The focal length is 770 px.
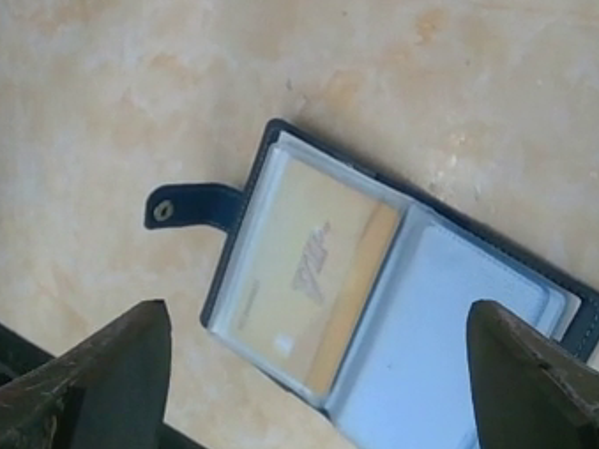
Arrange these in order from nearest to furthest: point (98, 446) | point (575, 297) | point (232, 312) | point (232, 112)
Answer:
point (98, 446), point (575, 297), point (232, 312), point (232, 112)

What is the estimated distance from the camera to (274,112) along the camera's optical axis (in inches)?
13.43

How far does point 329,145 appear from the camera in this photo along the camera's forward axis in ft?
1.052

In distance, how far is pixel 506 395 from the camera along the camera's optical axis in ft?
0.377

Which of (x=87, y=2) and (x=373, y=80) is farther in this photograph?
(x=87, y=2)

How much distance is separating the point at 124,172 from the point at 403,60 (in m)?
0.179

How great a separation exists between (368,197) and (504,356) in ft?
0.594

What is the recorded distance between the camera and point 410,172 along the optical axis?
11.66 inches

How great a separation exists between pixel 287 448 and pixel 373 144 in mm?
139

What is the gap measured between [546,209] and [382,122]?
0.077m

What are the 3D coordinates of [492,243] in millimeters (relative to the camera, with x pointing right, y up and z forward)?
(69, -6, 269)

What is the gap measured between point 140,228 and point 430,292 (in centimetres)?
18.1

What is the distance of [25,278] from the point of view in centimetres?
47.4

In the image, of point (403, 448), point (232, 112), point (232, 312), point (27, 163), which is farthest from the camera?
point (27, 163)

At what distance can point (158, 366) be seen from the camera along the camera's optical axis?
5.43 inches

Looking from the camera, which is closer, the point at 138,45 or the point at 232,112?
the point at 232,112

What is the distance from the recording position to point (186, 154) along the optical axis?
0.380m

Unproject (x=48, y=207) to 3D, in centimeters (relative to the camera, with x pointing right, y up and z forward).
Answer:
(-14.7, 1.0, 45.8)

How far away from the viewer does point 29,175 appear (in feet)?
1.544

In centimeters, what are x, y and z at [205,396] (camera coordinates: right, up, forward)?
(-4.5, -8.3, 37.4)

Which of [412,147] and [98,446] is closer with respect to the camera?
[98,446]

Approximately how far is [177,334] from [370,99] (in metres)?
0.158

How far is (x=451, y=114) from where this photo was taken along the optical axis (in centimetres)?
28.4
